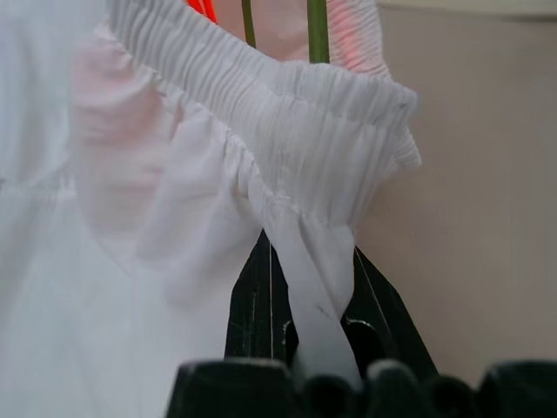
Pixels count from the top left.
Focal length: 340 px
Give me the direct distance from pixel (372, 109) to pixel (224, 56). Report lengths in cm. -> 5.2 cm
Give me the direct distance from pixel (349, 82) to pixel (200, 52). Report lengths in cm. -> 5.6 cm
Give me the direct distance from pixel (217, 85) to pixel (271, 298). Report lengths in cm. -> 6.3 cm
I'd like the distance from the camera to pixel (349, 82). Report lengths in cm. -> 6.1 cm
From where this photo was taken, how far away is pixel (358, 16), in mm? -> 113 mm
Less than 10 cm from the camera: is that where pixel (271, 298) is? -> yes
